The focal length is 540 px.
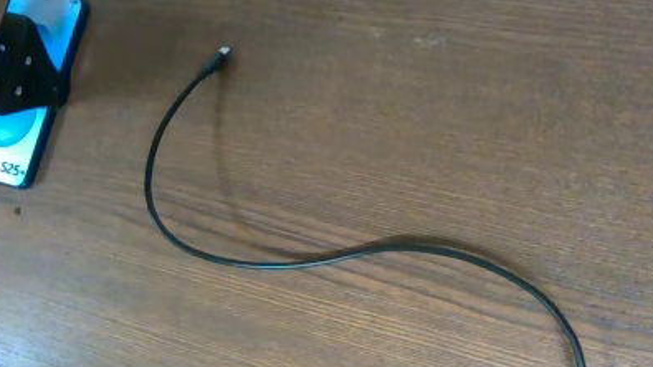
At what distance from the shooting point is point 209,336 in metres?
0.36

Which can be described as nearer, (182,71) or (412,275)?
(412,275)

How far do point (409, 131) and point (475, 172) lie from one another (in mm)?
51

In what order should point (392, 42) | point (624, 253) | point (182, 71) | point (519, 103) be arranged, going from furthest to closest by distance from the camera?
point (182, 71), point (392, 42), point (519, 103), point (624, 253)

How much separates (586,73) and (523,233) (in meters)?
0.11

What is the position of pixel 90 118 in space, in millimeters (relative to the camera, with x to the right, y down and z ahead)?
(-183, -50, 414)

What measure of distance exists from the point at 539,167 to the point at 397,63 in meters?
0.12

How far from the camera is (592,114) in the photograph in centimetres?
33.6

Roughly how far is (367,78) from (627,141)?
16.6 centimetres

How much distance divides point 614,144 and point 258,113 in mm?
231

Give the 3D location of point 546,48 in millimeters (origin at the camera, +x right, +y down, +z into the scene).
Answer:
(141, -86, 351)

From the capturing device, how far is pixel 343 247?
350mm

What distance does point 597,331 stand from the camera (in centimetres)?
30.8

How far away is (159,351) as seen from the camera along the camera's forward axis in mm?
361

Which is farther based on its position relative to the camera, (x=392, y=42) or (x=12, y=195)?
(x=12, y=195)

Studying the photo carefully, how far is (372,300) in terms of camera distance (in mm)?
339

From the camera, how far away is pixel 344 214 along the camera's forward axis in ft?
1.17

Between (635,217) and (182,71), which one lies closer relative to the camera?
(635,217)

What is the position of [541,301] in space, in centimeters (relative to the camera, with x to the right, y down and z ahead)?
(12.8, 7.1, 31.7)

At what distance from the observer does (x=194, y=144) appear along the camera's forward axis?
390 mm

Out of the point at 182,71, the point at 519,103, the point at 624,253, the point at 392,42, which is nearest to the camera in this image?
the point at 624,253

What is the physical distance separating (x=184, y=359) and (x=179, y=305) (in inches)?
1.46

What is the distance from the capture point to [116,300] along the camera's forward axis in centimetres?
37.6
